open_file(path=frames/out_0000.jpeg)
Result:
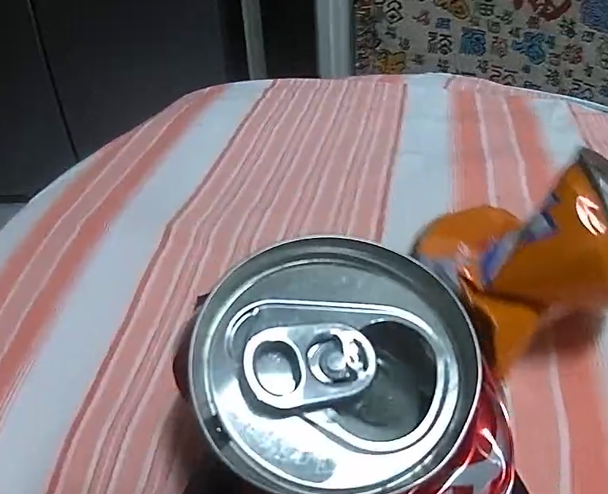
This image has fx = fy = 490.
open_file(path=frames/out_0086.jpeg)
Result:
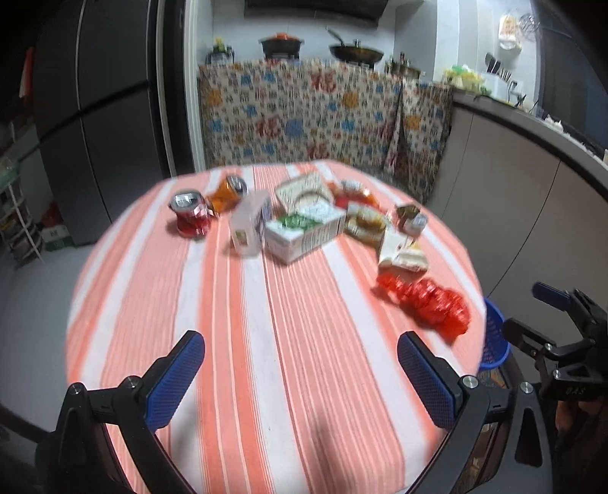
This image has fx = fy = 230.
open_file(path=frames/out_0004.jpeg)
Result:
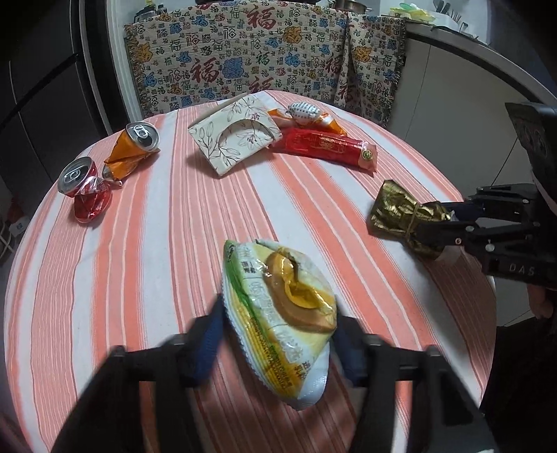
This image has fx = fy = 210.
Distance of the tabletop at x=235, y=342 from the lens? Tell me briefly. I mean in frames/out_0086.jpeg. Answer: Approximately 8.6 inches.
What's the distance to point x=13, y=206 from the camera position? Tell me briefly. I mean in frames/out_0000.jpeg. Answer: I'd say 48.6 inches.
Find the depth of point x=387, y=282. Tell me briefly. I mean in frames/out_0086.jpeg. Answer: Close to 10.7 inches.
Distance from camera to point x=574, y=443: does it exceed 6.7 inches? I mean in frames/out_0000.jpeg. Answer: No.
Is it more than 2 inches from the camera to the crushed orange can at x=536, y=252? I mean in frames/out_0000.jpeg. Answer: Yes.
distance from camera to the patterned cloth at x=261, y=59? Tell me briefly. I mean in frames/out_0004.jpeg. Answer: About 26.3 inches.
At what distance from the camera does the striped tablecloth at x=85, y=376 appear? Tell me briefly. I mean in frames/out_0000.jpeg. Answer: Somewhere near 6.1 inches.
